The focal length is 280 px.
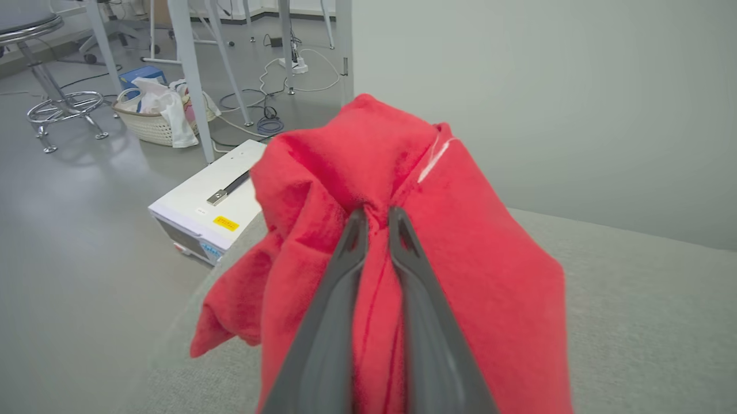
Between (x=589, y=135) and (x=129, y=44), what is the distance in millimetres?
2745

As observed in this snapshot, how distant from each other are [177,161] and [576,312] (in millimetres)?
1236

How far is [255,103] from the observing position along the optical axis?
137.7cm

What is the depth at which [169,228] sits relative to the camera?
25.77 inches

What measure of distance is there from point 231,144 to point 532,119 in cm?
104.4

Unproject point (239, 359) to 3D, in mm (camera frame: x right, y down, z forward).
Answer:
(-112, 142, 241)

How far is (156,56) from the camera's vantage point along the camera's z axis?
1.821 m

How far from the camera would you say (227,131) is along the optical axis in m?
1.181

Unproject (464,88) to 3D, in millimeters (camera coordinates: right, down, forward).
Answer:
(170, -189, 486)

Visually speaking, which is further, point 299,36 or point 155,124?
point 299,36

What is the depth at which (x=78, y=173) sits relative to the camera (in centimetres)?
100.4

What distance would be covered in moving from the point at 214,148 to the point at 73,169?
21.11 inches

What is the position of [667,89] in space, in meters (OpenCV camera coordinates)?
(0.435, -0.156, 0.383)

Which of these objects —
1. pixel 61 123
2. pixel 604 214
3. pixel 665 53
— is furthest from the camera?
pixel 61 123

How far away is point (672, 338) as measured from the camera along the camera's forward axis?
0.240 m

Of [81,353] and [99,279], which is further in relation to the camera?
[99,279]

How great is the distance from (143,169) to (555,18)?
4.167 ft

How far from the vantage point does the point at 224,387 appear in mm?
225

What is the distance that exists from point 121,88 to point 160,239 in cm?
87.9

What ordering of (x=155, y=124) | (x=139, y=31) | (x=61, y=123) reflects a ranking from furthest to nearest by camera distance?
1. (x=139, y=31)
2. (x=61, y=123)
3. (x=155, y=124)

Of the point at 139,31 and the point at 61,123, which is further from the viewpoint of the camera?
the point at 139,31

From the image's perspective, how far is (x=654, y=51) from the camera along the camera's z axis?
14.22 inches

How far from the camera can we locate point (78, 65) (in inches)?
68.09
